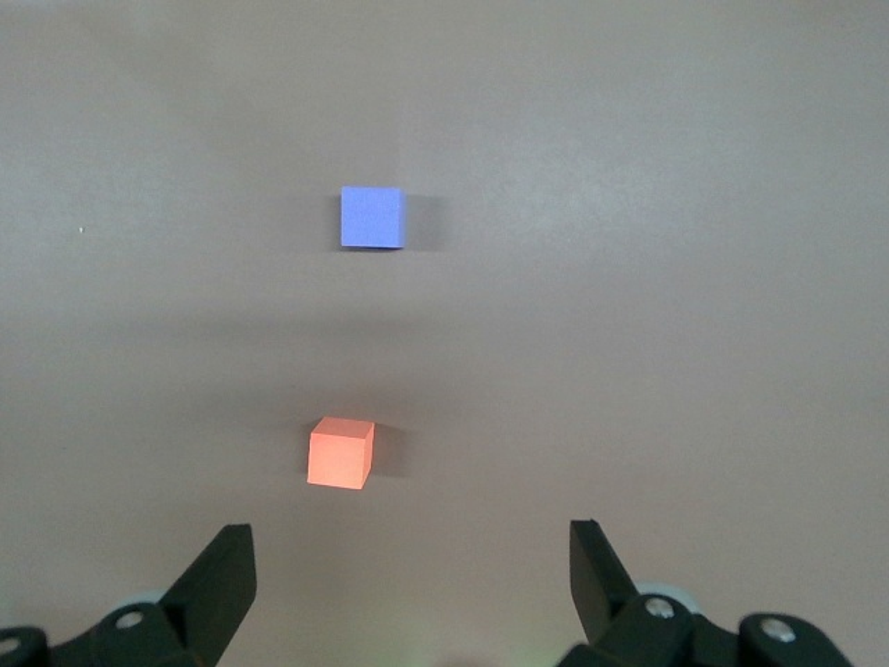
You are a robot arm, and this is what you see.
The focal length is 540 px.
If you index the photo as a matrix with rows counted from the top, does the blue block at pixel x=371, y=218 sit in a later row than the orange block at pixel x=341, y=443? no
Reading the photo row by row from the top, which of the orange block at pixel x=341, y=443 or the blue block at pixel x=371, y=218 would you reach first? the blue block
